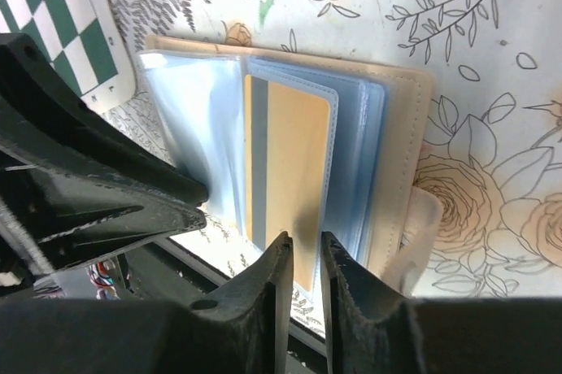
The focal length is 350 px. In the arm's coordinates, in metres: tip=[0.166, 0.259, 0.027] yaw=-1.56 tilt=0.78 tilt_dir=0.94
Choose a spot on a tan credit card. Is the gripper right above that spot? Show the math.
Tan credit card: pixel (286, 113)
Where the gripper would land: (309, 237)
Gap right in the picture ≈ -0.016 m
Gap up in the picture ≈ 0.049 m
Picture right, in the arm's axes = (cos(yaw), sin(yaw)) = (cos(-1.56), sin(-1.56)) = (0.011, -1.000)
Picture up, in the arm's axes = (-sin(yaw), cos(yaw)) = (1.000, 0.011)
Move = gap right × picture right + gap up × picture up = -0.016 × (0.011, -1.000) + 0.049 × (1.000, 0.011) = (0.049, 0.017) m
New position = tip + move = (0.166, 0.259) + (0.049, 0.017) = (0.215, 0.276) m
Length of the move = √(0.049² + 0.017²) = 0.052 m
Lined up (within 0.02 m)? 0.052 ≥ 0.02, so no
